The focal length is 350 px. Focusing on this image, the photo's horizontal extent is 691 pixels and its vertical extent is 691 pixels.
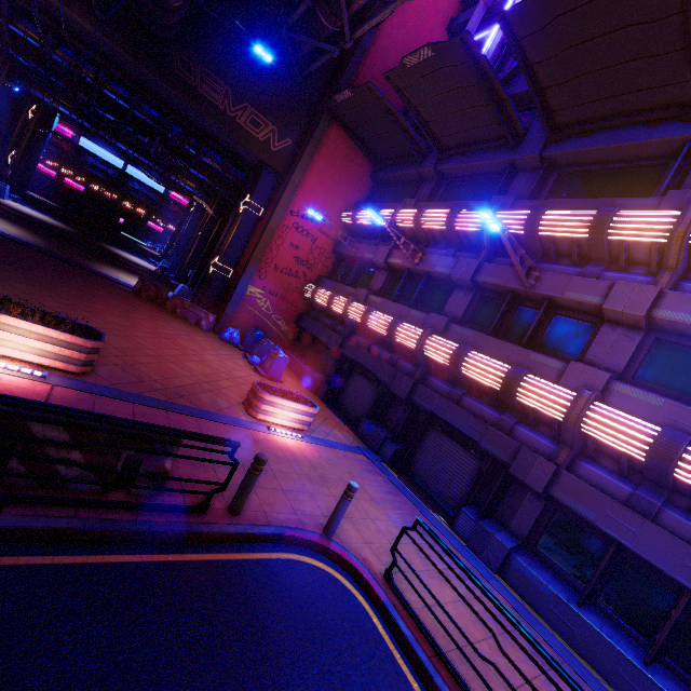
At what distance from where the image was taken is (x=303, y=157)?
1734 cm

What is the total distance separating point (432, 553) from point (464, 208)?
37.1 ft

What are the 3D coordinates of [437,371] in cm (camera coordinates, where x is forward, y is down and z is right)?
(1215, 93, 325)

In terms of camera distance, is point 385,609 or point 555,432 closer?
point 385,609

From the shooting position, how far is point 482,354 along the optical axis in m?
10.3

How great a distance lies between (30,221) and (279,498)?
26.0 m

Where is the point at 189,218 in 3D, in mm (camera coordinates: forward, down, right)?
(34594, -12702, -15621)

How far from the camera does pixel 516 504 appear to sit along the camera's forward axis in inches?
351

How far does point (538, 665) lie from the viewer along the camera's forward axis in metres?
4.20

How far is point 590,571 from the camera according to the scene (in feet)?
25.1

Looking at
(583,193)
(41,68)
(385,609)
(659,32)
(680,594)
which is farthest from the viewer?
(41,68)

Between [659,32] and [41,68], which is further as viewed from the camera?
[41,68]

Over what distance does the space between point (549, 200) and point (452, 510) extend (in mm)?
9978

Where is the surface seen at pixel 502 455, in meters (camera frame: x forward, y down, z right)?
(9.19, 2.91, 4.18)

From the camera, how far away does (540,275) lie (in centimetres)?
1015

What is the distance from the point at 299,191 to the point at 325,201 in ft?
5.13

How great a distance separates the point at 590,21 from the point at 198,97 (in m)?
15.3

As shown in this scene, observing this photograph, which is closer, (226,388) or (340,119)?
(226,388)

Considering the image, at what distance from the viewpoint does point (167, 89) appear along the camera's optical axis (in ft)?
51.3

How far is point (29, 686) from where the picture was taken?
9.29 feet

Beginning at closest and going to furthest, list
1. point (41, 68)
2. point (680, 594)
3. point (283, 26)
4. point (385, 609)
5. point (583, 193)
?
point (385, 609) < point (680, 594) < point (583, 193) < point (283, 26) < point (41, 68)

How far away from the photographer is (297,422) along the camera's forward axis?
10648 millimetres

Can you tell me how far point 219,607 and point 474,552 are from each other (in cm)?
686
